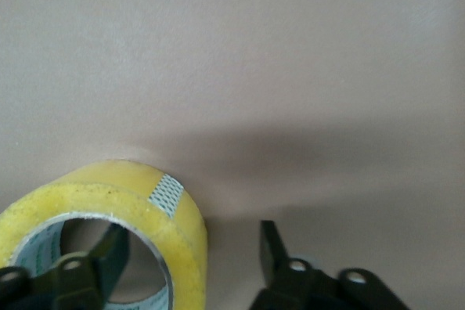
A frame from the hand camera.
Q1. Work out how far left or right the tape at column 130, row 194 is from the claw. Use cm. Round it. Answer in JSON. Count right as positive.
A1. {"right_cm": -3}

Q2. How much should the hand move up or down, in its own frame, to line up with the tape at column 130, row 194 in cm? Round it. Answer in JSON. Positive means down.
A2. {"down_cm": -3}

